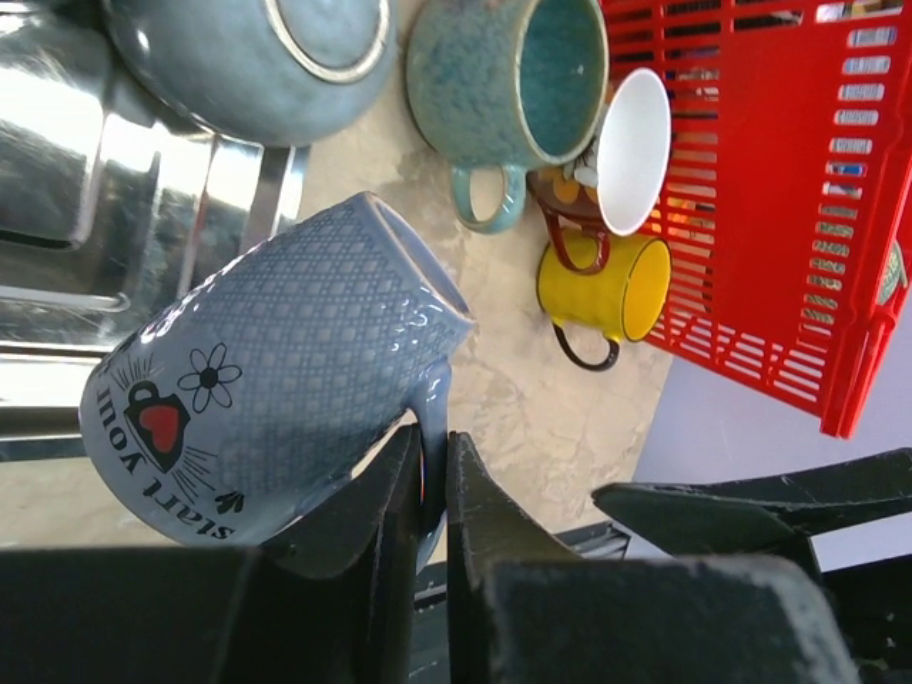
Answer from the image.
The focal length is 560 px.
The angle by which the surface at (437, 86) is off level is 89°.
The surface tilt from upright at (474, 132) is 7°.
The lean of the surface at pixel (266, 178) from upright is 61°.
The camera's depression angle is 39°.
